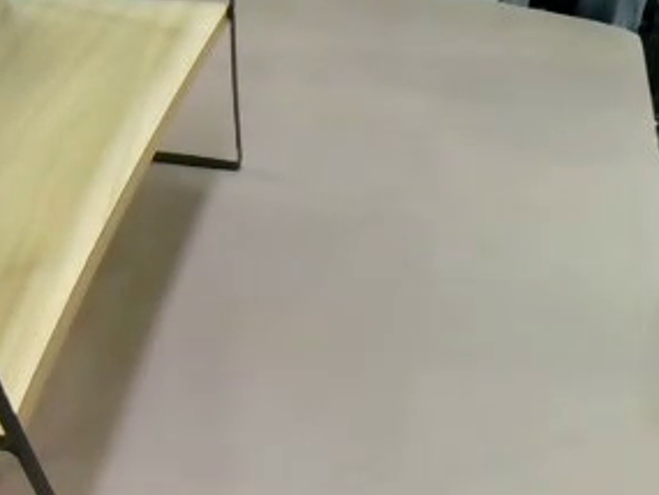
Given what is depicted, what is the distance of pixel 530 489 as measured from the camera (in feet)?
1.718

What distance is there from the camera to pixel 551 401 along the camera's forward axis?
1.892ft

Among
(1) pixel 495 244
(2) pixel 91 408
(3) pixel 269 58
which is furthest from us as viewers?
(3) pixel 269 58

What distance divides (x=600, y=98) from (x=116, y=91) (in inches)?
21.46

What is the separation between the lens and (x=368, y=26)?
3.146ft

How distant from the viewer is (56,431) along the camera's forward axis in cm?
55.0

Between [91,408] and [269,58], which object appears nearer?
[91,408]

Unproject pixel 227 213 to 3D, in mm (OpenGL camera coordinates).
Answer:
(-87, 30, -715)

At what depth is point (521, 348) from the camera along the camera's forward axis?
61.3cm

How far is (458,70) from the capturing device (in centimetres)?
89.9

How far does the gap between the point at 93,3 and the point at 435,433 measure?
43.1cm

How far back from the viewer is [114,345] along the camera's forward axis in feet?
1.989

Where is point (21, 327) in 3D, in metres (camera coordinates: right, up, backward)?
(-0.158, -0.036, -0.408)

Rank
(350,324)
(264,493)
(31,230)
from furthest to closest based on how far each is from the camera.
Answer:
(350,324) → (264,493) → (31,230)

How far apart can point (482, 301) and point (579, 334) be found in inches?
3.16

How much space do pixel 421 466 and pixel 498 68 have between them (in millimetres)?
524

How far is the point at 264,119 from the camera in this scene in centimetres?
81.7

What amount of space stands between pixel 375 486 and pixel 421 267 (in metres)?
0.208

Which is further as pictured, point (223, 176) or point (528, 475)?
point (223, 176)

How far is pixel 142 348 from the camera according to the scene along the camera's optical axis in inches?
23.88

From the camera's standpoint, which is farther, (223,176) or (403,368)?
(223,176)

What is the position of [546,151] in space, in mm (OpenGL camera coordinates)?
(209, 97, -797)

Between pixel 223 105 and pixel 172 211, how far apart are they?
164mm
